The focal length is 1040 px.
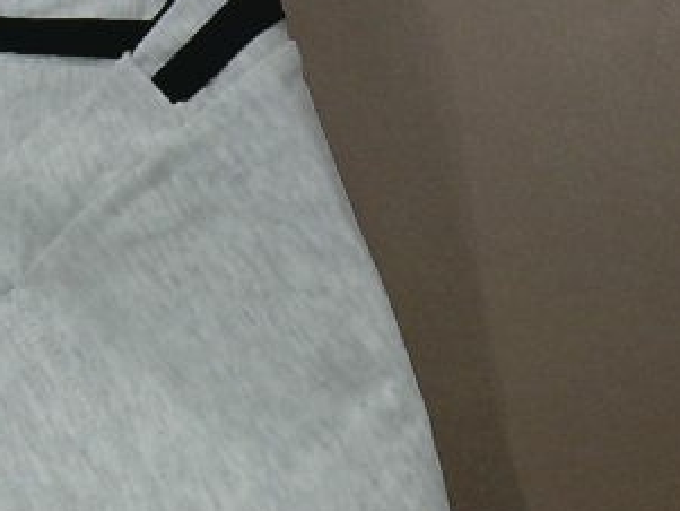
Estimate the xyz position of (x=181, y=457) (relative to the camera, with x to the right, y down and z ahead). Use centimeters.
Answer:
(-4.2, 5.3, 28.0)

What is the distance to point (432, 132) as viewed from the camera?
280 millimetres

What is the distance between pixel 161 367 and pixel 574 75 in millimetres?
134

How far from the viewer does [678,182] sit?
0.263m

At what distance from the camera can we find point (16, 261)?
29.2cm

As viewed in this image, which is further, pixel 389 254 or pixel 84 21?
pixel 84 21

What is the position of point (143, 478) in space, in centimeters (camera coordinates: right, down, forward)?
(-5.2, 5.9, 28.1)

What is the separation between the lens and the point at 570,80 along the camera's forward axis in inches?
10.75

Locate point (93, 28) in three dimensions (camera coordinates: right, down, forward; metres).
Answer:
(-0.073, -0.068, 0.306)

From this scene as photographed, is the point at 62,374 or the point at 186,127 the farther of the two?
the point at 62,374

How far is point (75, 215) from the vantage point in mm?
280

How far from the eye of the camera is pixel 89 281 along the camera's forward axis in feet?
0.934

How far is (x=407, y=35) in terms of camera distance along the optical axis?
0.938 ft

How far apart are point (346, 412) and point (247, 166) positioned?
0.067 meters

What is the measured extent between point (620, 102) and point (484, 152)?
0.037 m

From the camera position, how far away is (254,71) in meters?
0.263

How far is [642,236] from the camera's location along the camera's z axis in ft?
0.863

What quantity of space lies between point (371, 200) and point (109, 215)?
0.070m

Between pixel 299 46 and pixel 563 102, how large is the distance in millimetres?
76

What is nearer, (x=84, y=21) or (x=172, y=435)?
(x=172, y=435)
